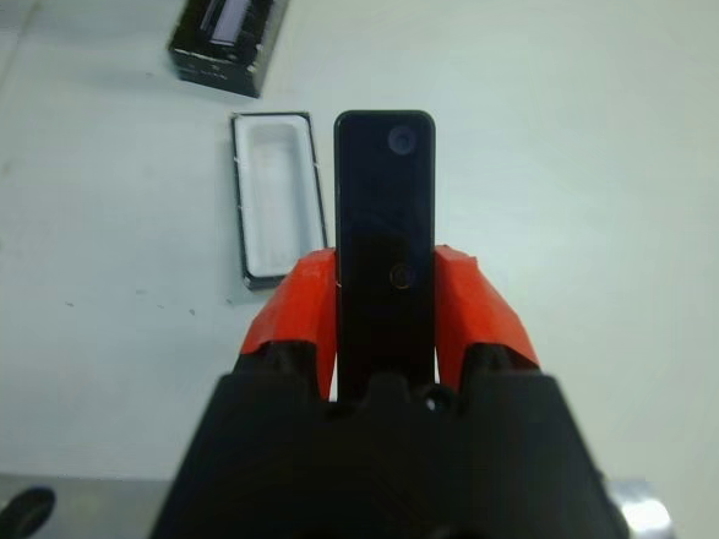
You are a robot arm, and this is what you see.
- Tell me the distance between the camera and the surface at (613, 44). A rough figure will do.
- roughly 12 inches
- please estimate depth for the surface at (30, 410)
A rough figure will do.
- roughly 8 inches
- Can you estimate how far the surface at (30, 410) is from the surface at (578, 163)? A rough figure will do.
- roughly 15 inches
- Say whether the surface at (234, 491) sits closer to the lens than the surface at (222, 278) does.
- yes
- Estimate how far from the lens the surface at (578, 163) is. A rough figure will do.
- roughly 11 inches
